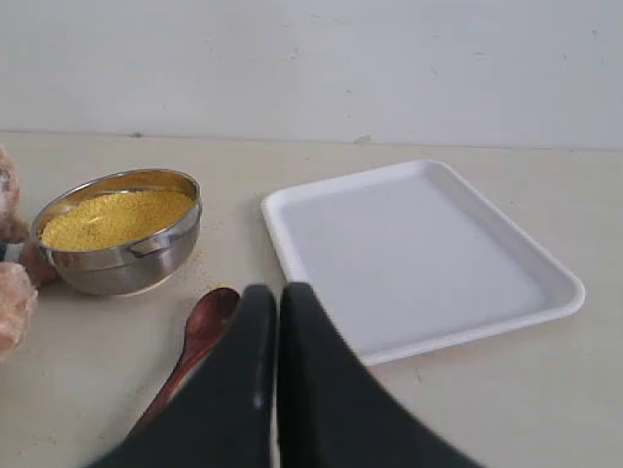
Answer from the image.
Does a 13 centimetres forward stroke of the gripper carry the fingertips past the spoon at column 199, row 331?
No
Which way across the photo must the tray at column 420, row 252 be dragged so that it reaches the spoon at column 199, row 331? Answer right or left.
Left
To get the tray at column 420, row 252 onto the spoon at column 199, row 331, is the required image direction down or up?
Down
